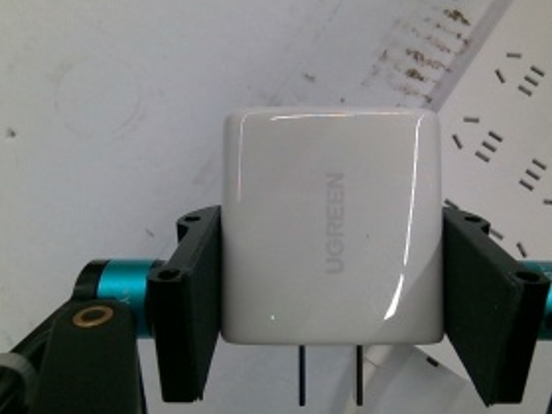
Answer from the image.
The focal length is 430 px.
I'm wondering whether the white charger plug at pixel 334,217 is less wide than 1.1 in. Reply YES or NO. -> NO
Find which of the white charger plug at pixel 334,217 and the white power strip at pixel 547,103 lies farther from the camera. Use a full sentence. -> Looking at the white charger plug at pixel 334,217 and the white power strip at pixel 547,103, the one further back is the white power strip.
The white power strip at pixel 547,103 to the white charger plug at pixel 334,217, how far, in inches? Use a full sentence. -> The direct distance between the white power strip at pixel 547,103 and the white charger plug at pixel 334,217 works out to 7.5 in.
